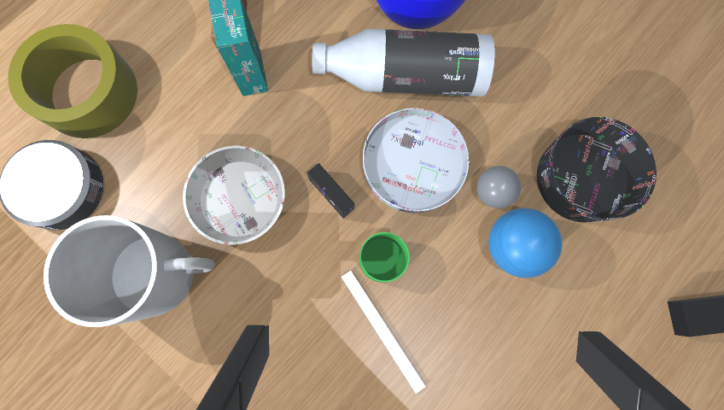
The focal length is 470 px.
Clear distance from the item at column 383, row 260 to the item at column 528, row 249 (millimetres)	79
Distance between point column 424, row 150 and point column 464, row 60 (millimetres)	98
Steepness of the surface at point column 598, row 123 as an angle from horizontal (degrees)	86
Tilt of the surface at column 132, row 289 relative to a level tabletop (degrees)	0
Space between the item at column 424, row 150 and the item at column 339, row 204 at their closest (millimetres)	25
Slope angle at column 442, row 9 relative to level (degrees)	86
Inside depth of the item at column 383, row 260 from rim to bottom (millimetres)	36
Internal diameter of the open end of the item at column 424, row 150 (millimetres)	106
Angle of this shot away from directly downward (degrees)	11
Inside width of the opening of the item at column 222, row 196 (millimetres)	93
